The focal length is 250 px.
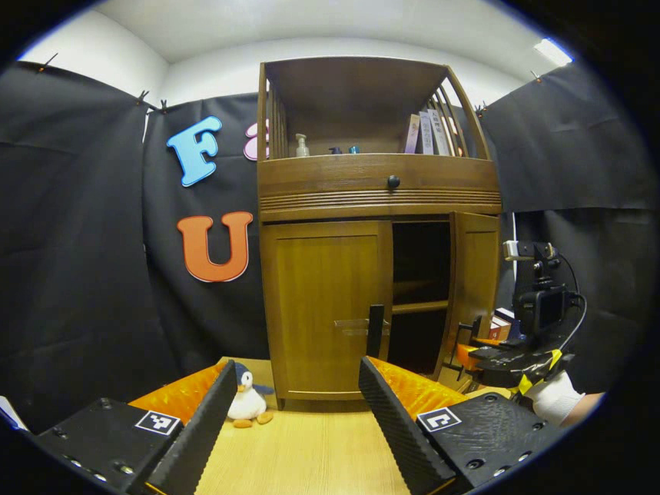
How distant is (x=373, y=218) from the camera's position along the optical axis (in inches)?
18.95

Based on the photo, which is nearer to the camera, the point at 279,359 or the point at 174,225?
the point at 279,359

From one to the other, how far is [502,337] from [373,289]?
0.393m

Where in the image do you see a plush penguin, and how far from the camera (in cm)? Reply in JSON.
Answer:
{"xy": [247, 398], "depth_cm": 47.2}

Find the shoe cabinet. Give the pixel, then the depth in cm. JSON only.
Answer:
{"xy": [377, 283], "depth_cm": 49.0}

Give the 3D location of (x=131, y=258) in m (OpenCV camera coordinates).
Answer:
(-0.725, 0.040, 0.689)

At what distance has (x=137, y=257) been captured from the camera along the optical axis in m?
0.719

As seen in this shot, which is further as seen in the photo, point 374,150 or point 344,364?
point 374,150

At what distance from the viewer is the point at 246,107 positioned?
87.2 centimetres

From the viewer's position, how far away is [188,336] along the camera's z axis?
87.1 centimetres

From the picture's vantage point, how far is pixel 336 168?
0.474 m

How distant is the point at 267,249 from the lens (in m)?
0.484

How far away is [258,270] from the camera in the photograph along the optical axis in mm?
894

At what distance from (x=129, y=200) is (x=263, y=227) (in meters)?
0.677

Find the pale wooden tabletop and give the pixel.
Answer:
(304, 460)

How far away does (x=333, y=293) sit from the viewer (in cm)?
49.4

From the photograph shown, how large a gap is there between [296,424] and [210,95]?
148.0cm

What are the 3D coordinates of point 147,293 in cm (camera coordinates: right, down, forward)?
(-69.6, 19.8, 74.2)

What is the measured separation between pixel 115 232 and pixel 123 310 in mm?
321
